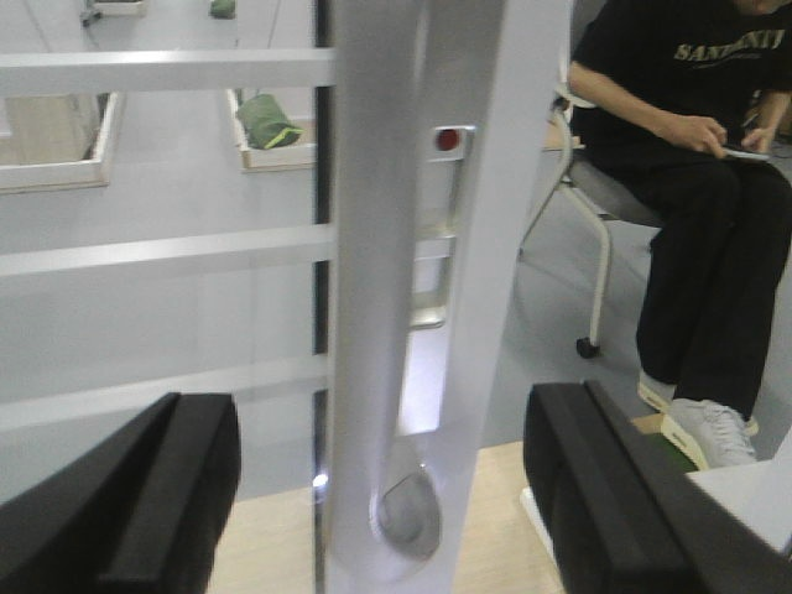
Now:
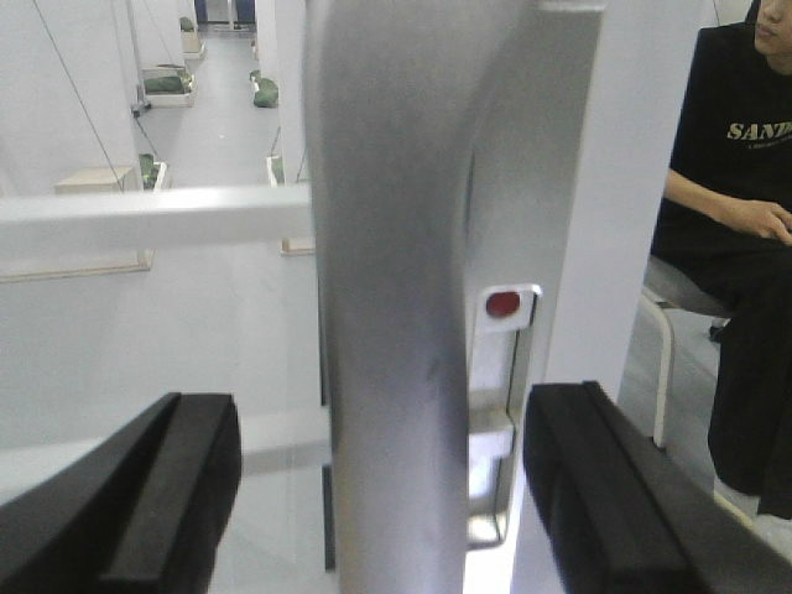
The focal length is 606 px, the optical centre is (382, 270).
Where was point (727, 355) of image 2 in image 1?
[657, 261]
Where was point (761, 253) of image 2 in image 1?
[694, 165]
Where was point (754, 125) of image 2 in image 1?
[701, 47]
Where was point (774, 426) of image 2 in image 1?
[694, 323]
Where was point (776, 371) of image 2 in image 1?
[699, 274]
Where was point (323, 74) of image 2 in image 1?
out of view
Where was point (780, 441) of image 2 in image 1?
[698, 336]
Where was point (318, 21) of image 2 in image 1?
out of view
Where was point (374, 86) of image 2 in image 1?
out of view
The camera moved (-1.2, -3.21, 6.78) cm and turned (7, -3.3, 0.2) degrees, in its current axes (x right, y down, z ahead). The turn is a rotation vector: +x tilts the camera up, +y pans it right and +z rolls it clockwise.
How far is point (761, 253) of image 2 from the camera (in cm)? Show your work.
Match in image 1: (694, 165)
Lens distortion: small
Without the rotation = (694, 165) rotated by (-7, 3.3, -0.2) degrees = (735, 237)
Disparity in x = 735 - 761 = -26 px
Pixels from centre = 735 - 382 = 353 px
Depth = (focal length * move right - pixels from centre * move ahead) / disparity = (606 * (-1.2) - 353 * 6.78) / (-26) = (-727.2 - 2393.34) / (-26) = -3120.54 / (-26) = 120.0 cm
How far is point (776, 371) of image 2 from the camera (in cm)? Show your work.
Match in image 1: (699, 274)
Lens distortion: small
Without the rotation = (699, 274) rotated by (-7, 3.3, -0.2) degrees = (748, 349)
Disparity in x = 748 - 776 = -28 px
Pixels from centre = 748 - 382 = 366 px
Depth = (focal length * move right - pixels from centre * move ahead) / disparity = (606 * (-1.2) - 366 * 6.78) / (-28) = (-727.2 - 2481.48) / (-28) = -3208.68 / (-28) = 114.6 cm
